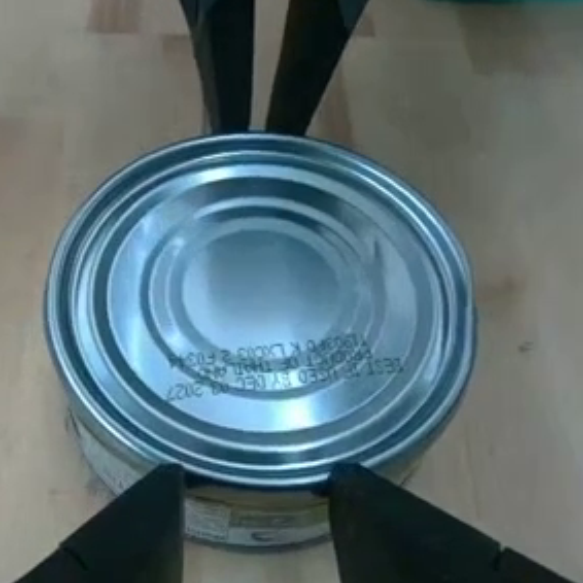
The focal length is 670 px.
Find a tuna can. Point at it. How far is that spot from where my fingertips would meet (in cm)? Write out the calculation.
Where the fingertips would meet: at (263, 487), depth ≈ 11.0 cm
Tuna can: at (262, 301), depth ≈ 12.3 cm
Forward = object depth − fingertip depth = 12.3 − 11.0 = 1.3 cm
Right of the fingertips ≈ 0.1 cm
Down from the fingertips ≈ -3.2 cm
Total distance = √(forward² + right² + down²) = √(1.3² + 0.1² + (-3.2)²) = 3.5 cm
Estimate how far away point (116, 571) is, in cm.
6.8
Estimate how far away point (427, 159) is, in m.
0.20
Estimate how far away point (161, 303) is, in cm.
12.2
